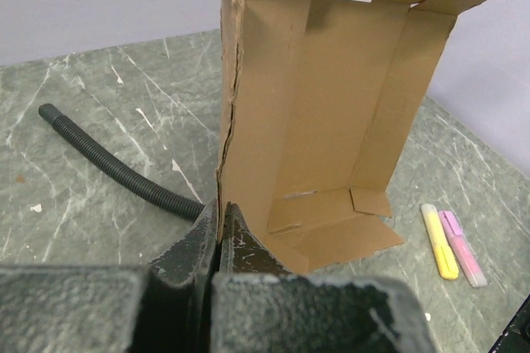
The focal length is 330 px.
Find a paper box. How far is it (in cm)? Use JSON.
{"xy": [309, 137], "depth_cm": 43.8}
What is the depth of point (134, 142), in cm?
48.3
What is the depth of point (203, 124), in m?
0.53
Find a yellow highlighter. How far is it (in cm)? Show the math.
Position in the image: (448, 268)
Opposite edges: (426, 204), (452, 279)
Apparent size = √((452 − 426)² + (279 − 204)²) = 79 px
Physical size ≈ 11.8 cm
Depth = focal length × physical size / apparent size = 330 × 11.8 / 79 = 49.3 cm
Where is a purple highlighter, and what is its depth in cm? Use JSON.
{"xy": [453, 229], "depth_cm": 50.1}
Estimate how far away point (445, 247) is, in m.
0.48
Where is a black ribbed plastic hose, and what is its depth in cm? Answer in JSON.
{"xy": [171, 201], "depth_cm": 42.8}
